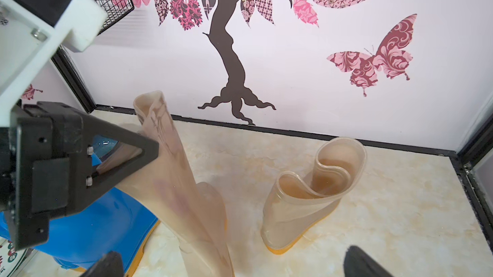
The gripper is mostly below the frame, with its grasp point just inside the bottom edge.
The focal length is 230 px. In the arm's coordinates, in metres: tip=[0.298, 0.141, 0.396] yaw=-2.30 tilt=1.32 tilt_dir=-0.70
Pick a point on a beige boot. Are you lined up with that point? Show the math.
Beige boot: at (301, 202)
Where the gripper would land if it went straight down: below the picture
Error right in the picture ≈ 0.059 m
Error up in the picture ≈ 0.104 m
Picture right, in the arm's axes = (cos(yaw), sin(yaw)) = (cos(-2.30), sin(-2.30)) = (-0.666, -0.746)
Picture up, in the arm's axes = (-sin(yaw), cos(yaw)) = (0.746, -0.666)
Move = error right · picture right + error up · picture up = 0.059 · (-0.666, -0.746) + 0.104 · (0.746, -0.666) = (0.038, -0.113) m
New position = tip + move = (0.298, 0.141) + (0.038, -0.113) = (0.336, 0.028) m
Distance to move = √(0.038² + (-0.113)²) = 0.119 m
Lined up (within 0.02 m)? 0.119 ≥ 0.02, so no
